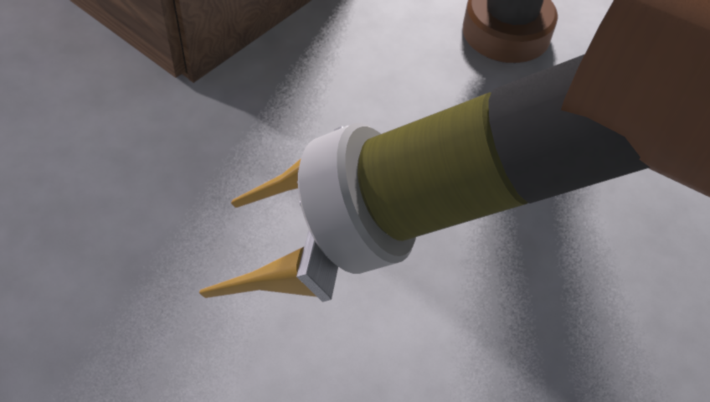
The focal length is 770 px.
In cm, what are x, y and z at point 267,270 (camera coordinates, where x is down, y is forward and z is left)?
(3.2, 35.5, 4.0)

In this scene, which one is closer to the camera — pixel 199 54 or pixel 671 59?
pixel 671 59

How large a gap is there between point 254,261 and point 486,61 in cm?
30.9

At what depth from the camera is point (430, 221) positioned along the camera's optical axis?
13.04 inches

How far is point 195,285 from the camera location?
58.1 centimetres

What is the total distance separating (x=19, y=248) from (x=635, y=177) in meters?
0.51

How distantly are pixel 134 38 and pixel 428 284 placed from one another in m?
0.35

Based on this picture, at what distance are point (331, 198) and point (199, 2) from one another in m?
0.38

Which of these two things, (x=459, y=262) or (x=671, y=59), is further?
(x=459, y=262)

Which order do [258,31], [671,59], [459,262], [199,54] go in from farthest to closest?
1. [258,31]
2. [199,54]
3. [459,262]
4. [671,59]

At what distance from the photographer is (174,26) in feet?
2.14

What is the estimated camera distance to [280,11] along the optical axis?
2.449 feet

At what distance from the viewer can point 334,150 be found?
13.31 inches

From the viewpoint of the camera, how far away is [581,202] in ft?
2.12

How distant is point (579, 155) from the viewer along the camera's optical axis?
0.29m

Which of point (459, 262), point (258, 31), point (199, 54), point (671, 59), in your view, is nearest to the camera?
point (671, 59)

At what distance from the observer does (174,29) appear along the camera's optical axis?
65.6 centimetres

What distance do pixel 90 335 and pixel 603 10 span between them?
585 millimetres

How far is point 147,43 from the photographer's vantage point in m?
0.69

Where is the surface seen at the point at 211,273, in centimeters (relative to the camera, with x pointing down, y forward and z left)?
(5.5, 58.7, 11.0)

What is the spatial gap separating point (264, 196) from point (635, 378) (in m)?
0.32

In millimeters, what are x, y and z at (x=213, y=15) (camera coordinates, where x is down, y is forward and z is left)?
(-162, 671, 123)

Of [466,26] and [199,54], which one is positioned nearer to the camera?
[199,54]
